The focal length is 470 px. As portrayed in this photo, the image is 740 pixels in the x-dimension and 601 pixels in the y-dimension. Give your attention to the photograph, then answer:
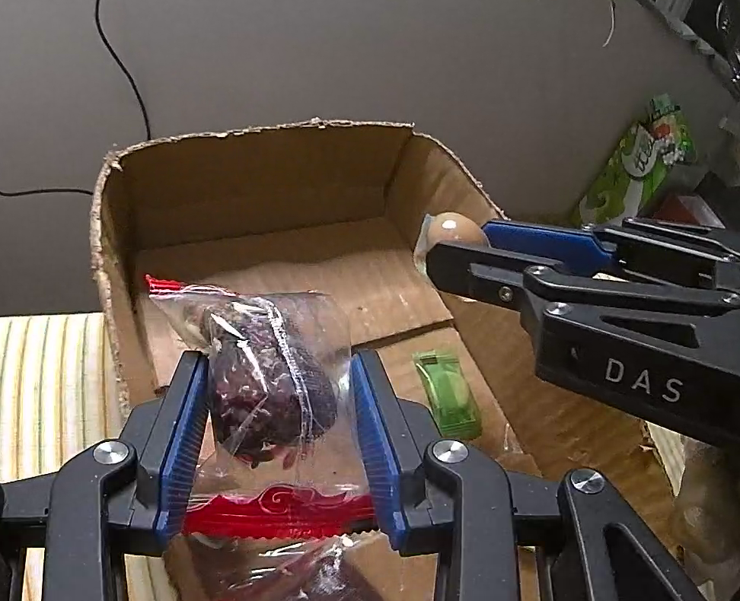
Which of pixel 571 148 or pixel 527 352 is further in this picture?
pixel 571 148

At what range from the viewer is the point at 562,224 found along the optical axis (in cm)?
87.4

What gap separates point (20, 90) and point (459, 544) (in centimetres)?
48.7

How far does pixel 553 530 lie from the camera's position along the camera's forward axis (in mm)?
75

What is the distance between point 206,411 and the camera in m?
0.10

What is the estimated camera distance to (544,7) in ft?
1.53

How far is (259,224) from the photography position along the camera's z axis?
23.8cm

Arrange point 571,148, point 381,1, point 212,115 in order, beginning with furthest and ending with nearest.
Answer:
point 571,148 → point 212,115 → point 381,1

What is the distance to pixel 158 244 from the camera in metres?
0.21

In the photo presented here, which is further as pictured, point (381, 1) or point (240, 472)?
point (381, 1)

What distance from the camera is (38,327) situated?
17.2 cm

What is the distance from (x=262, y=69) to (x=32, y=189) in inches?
11.59

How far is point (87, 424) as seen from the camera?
159mm

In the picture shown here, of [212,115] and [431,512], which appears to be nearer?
[431,512]

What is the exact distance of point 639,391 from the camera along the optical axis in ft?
0.30

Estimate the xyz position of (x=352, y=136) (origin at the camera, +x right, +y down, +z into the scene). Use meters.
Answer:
(-0.008, -0.083, 0.228)

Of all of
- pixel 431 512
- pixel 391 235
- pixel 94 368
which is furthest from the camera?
pixel 391 235

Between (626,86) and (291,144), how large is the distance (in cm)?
67.5

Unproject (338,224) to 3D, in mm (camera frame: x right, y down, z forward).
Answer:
(-18, -43, 264)

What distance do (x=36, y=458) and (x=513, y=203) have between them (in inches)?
30.23

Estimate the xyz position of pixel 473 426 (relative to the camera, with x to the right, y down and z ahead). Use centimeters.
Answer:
(5.0, 5.9, 21.1)

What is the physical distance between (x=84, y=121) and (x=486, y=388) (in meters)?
0.44

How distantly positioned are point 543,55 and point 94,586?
655 mm
